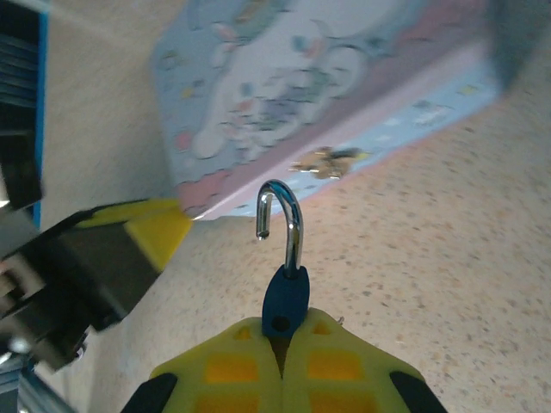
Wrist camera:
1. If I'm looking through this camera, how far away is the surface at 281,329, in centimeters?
Around 8.2 centimeters.
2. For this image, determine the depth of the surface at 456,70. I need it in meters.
Close to 0.120 meters.
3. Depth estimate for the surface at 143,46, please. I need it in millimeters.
Somewhere near 385 millimeters.
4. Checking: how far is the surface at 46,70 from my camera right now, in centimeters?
Maybe 60.7 centimeters.
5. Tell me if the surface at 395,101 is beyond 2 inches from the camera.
Yes.
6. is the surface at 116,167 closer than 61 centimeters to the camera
Yes.
